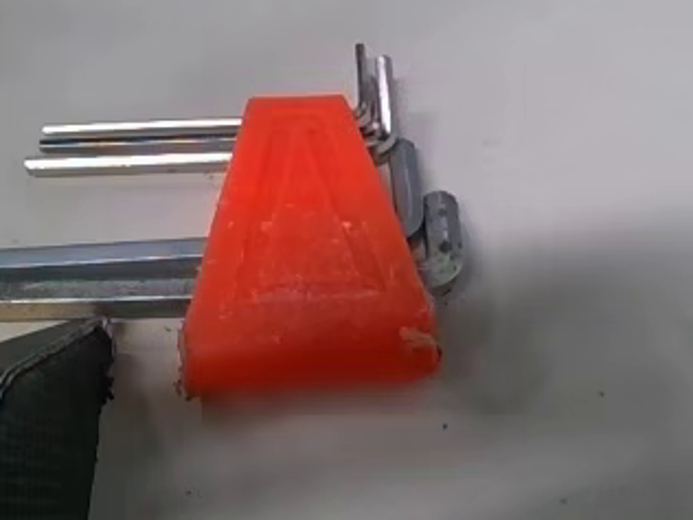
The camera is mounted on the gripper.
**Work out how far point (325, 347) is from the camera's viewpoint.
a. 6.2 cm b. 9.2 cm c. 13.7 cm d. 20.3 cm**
b

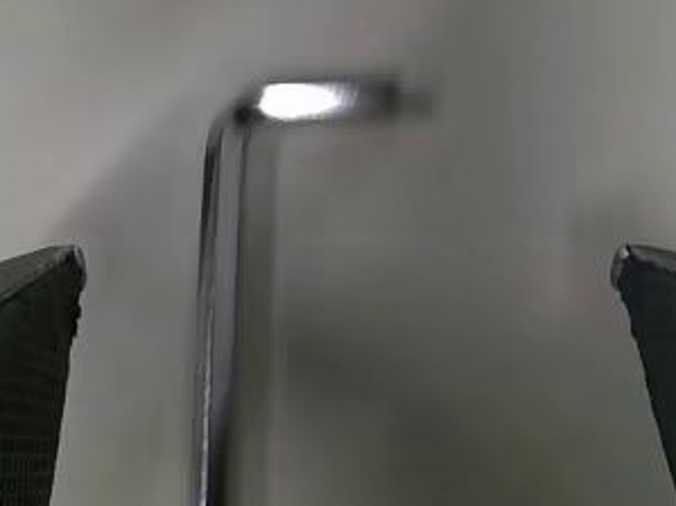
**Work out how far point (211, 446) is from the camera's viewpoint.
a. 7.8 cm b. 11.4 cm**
b

